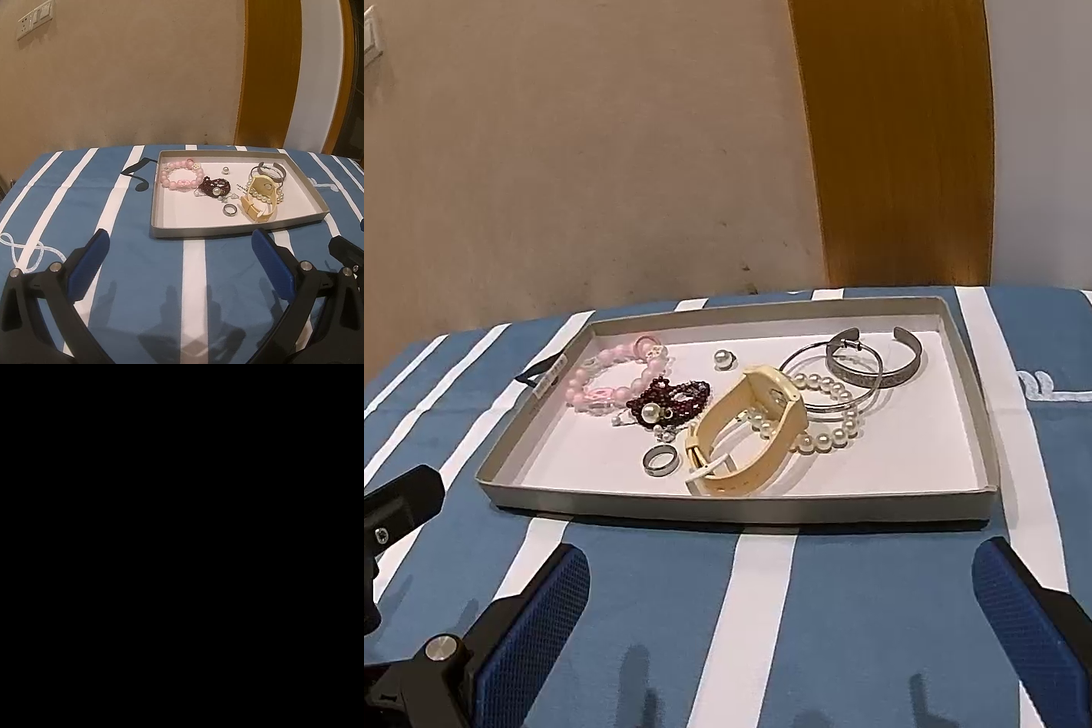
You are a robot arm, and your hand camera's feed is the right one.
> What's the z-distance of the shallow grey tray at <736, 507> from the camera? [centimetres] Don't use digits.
twenty-two centimetres
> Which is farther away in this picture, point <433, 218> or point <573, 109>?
point <433, 218>
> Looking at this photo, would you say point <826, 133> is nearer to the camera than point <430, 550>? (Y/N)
N
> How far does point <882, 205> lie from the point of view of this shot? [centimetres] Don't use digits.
forty centimetres
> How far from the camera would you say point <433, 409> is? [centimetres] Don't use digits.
forty-two centimetres
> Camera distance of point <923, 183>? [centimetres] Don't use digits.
thirty-seven centimetres
